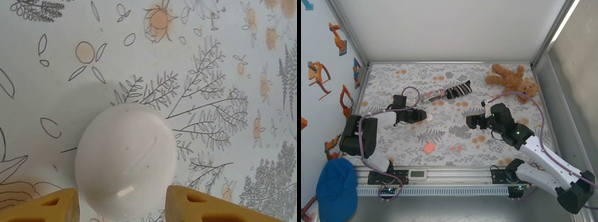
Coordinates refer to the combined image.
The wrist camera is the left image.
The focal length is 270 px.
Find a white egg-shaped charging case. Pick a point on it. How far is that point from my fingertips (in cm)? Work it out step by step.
Where the fingertips would meet: pixel (122, 200), depth ≈ 9.3 cm
White egg-shaped charging case: pixel (126, 159), depth ≈ 10.2 cm
Ahead = object depth - fingertip depth = 10.2 - 9.3 = 0.9 cm
Right of the fingertips ≈ 0.2 cm
Down from the fingertips ≈ -1.3 cm
Distance = √(ahead² + right² + down²) = √(0.9² + 0.2² + (-1.3)²) = 1.6 cm
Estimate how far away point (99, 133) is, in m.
0.100
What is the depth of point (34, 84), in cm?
9.9
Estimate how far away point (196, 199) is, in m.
0.080
